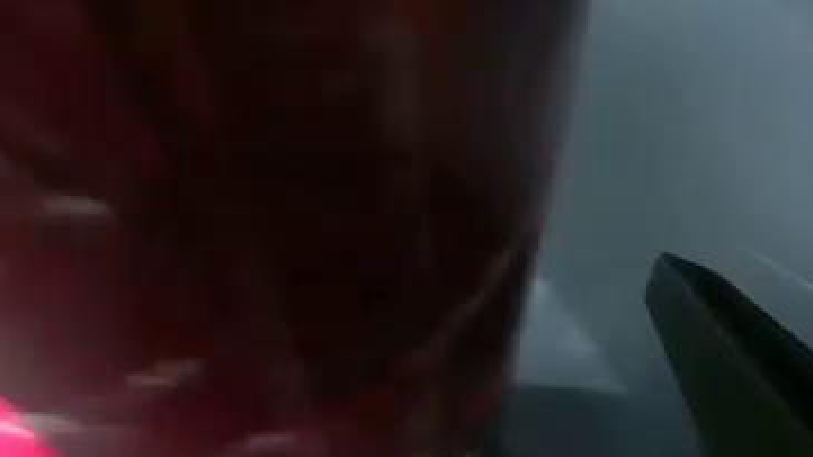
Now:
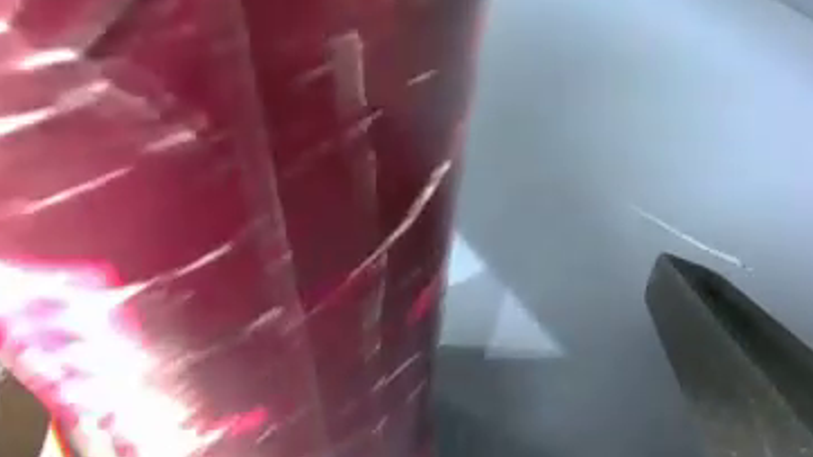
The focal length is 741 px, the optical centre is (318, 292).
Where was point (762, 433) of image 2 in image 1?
on the gripper
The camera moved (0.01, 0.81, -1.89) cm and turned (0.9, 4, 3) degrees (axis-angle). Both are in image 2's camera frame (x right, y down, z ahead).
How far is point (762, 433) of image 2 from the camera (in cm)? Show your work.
Same point in image 1: it moves with the camera, so can't triangulate
Depth ≈ 9.0 cm
